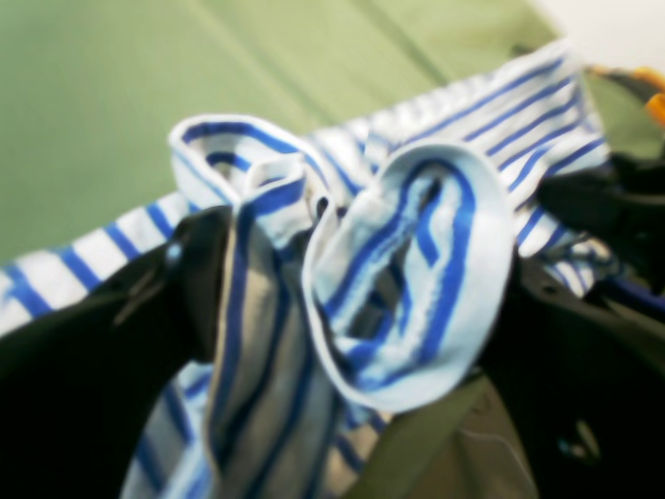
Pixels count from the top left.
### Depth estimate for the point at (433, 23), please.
12.4 inches

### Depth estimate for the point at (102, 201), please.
7.4 inches

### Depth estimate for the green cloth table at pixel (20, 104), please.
7.8 inches

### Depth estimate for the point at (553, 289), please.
3.0 inches

